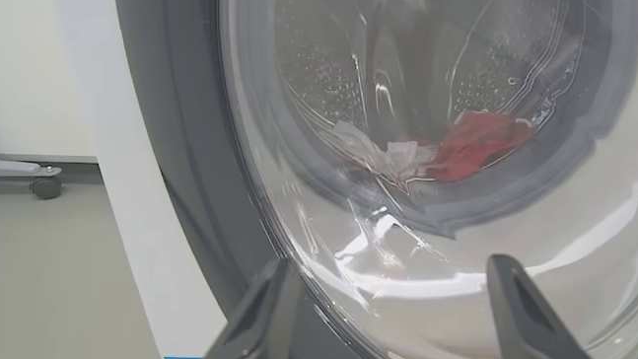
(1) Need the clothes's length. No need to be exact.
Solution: 9 centimetres
